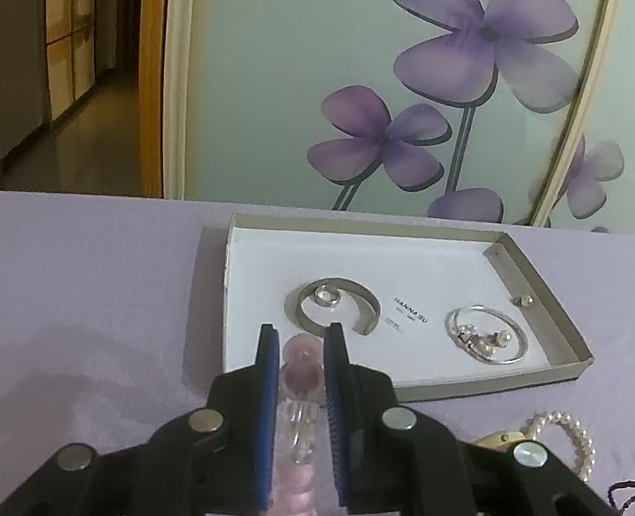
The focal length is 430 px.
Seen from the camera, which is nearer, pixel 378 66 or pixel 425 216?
pixel 378 66

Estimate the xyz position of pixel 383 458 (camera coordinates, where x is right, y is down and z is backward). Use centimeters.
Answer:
(1.3, 3.8, -7.5)

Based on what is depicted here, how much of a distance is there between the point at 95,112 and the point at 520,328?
3007mm

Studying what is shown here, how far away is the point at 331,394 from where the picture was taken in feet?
0.303

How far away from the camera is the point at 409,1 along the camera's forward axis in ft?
2.029

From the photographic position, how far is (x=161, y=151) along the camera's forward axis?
0.713m

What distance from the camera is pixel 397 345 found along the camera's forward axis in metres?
0.324

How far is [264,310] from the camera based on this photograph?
1.081 ft

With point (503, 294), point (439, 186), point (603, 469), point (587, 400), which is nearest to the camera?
point (603, 469)

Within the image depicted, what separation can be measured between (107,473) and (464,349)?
30.8 cm

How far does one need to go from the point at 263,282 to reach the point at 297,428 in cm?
24.9

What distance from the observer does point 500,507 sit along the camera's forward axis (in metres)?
0.065

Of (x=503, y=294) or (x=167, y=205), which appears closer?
(x=503, y=294)

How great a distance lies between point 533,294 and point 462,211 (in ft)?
1.790

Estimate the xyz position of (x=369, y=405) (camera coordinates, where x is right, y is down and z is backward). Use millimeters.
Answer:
(11, 31, -86)

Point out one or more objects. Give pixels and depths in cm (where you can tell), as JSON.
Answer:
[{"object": "pearl bracelet", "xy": [566, 438]}, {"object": "pink bead bracelet", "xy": [297, 448]}, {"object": "white tray", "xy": [543, 296], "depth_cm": 37.4}]

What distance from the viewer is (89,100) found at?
2.745m

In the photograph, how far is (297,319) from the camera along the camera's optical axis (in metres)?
0.328
